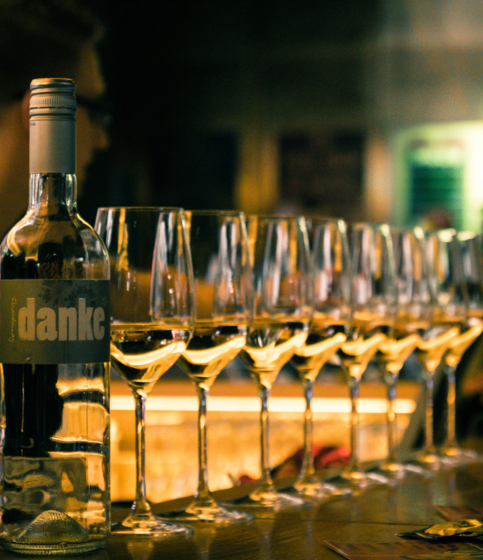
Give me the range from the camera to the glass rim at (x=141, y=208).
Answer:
36.6 inches.
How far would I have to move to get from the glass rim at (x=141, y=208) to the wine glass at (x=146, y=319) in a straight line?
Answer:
3.1 inches.
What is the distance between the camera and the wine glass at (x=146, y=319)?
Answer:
36.1 inches.
